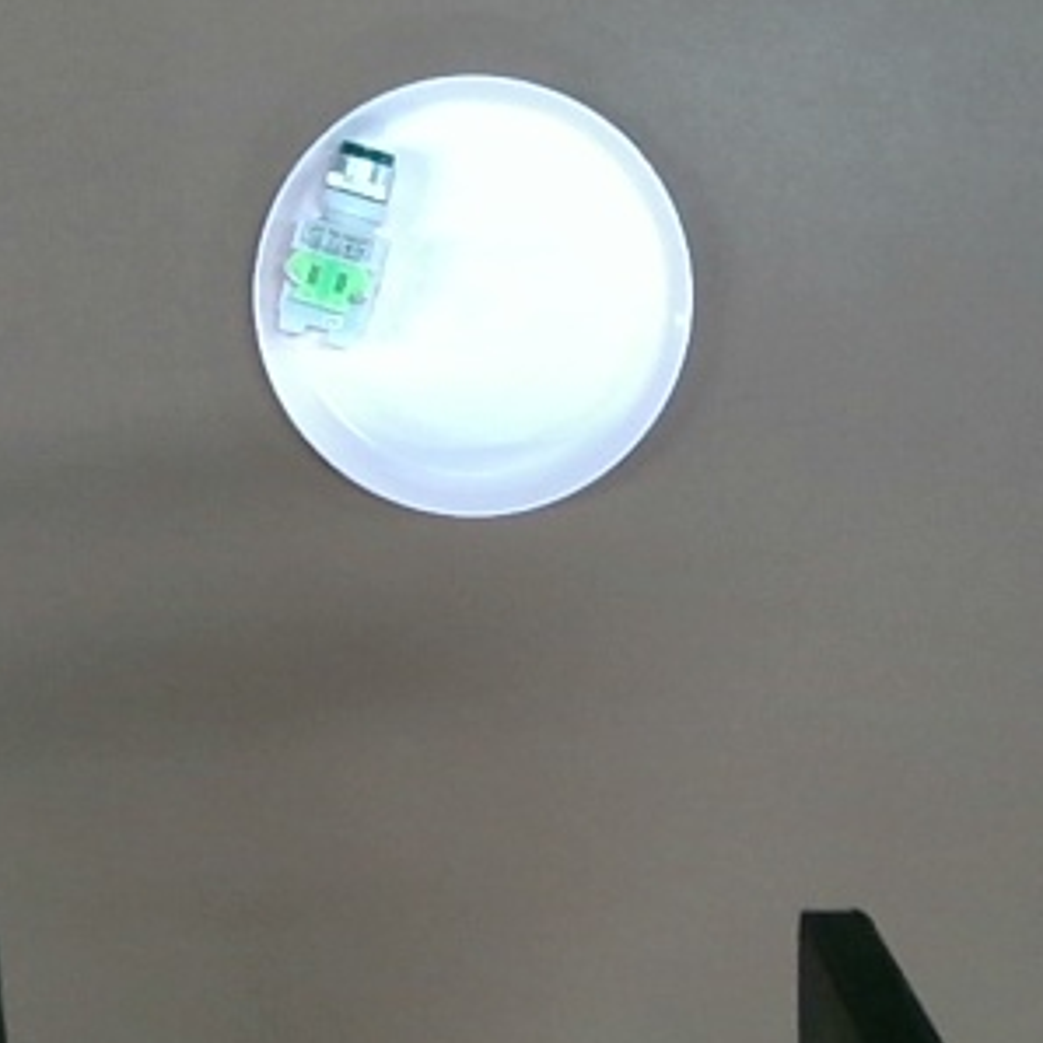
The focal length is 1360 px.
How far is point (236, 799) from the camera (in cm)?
62.4
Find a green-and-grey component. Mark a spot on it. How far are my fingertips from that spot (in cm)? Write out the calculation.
Where the fingertips would meet: at (401, 939), depth ≈ 16.4 cm
Green-and-grey component: at (330, 281), depth ≈ 55.9 cm
Ahead = object depth - fingertip depth = 55.9 - 16.4 = 39.5 cm
Right of the fingertips ≈ -5.5 cm
Down from the fingertips ≈ -12.8 cm
Straight-line distance = sqrt(ahead^2 + right^2 + down^2) = sqrt(39.5^2 + (-5.5)^2 + (-12.8)^2) = 41.9 cm
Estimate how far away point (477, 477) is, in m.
0.592
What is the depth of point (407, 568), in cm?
60.5
